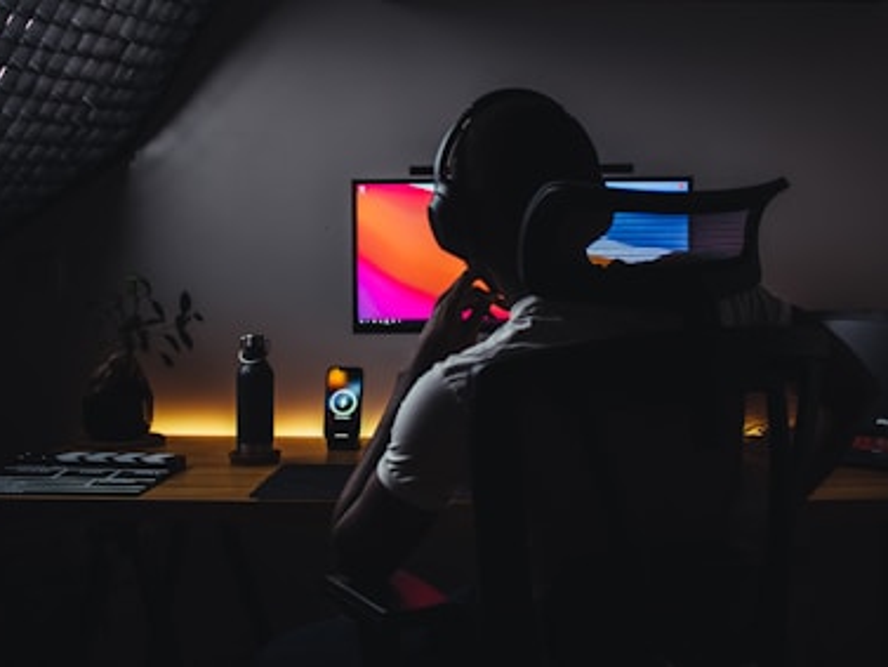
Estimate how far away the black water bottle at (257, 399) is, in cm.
293.8
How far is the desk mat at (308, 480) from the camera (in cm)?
263.4
